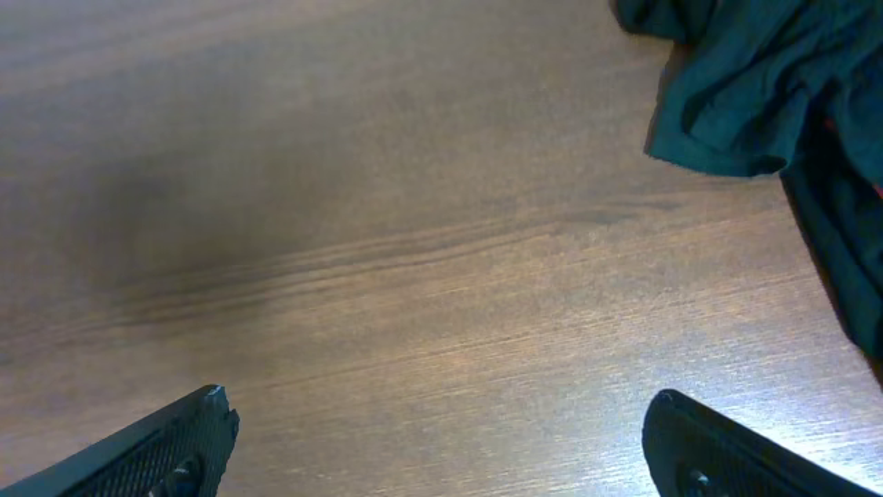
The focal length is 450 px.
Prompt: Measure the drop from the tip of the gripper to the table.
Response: The tips are 25.2 cm up.

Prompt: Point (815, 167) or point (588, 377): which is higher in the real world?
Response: It's point (815, 167).

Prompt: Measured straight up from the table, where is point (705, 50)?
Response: It's 2.6 cm up.

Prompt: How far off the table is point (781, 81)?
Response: It's 3.7 cm up.

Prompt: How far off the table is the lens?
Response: The camera is at 35.3 cm.

